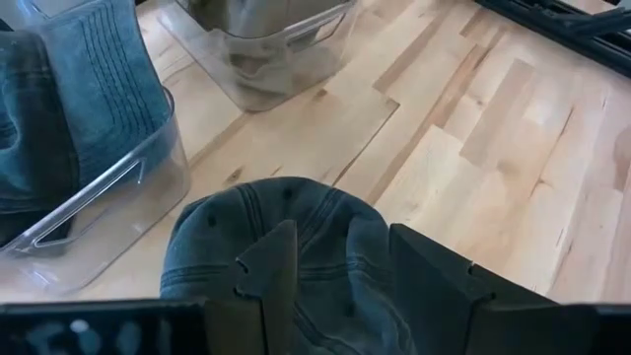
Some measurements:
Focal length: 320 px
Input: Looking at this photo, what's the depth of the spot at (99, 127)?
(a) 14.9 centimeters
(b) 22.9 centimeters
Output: (b) 22.9 centimeters
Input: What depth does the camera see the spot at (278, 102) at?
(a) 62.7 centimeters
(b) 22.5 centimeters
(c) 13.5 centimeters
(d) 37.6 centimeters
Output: (d) 37.6 centimeters
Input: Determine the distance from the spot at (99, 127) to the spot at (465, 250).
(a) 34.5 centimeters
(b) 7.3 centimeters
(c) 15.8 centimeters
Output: (a) 34.5 centimeters
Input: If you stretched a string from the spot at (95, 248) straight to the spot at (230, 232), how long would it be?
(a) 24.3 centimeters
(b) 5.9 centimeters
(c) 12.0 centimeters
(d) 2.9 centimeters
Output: (c) 12.0 centimeters
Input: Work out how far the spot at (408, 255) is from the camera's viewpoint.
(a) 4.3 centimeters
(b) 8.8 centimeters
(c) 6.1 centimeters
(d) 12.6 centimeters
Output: (b) 8.8 centimeters
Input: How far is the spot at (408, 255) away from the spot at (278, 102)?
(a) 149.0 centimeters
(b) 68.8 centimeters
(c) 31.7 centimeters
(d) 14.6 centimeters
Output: (c) 31.7 centimeters
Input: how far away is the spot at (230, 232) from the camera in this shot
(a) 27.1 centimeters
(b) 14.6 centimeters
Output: (a) 27.1 centimeters
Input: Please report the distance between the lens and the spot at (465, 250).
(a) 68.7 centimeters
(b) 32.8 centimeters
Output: (b) 32.8 centimeters
